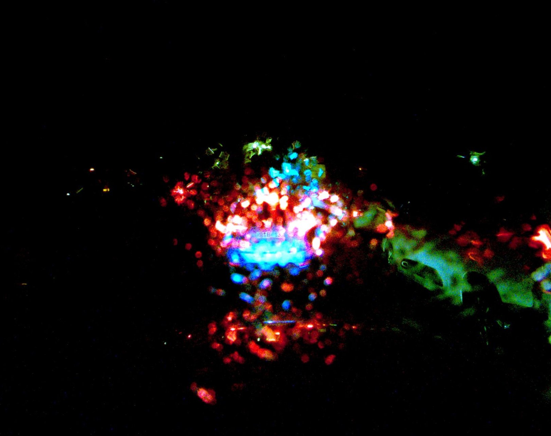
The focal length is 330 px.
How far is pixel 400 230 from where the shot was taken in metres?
5.49

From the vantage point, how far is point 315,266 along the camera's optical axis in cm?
558

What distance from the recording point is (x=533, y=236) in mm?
2544

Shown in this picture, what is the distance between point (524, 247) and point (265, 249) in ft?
12.3

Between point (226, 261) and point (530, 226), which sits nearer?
point (530, 226)

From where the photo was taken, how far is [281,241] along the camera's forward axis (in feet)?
18.4

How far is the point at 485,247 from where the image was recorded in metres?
3.06

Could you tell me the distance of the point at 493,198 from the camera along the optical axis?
9.84 feet

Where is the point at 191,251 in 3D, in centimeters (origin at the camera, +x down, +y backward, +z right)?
(93, -963, -241)

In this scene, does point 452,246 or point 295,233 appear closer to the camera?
point 452,246

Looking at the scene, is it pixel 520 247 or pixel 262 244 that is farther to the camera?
pixel 262 244

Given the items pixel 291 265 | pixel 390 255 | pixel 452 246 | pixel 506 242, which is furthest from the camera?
pixel 390 255

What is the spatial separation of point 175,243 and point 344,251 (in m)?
5.72

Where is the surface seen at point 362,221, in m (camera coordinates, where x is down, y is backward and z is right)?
(0.11, -10.64, 2.84)

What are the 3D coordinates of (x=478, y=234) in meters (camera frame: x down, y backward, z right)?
(0.16, -3.19, 2.00)

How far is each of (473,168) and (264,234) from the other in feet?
10.7

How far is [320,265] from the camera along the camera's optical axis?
557 centimetres

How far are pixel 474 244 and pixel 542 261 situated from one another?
0.76m

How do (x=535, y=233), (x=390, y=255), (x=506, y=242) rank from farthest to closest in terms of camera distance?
1. (x=390, y=255)
2. (x=506, y=242)
3. (x=535, y=233)

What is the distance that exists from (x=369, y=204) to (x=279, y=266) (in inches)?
236

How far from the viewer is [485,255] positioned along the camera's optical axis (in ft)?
10.1

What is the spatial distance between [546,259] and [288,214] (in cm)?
363

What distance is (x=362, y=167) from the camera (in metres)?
46.8
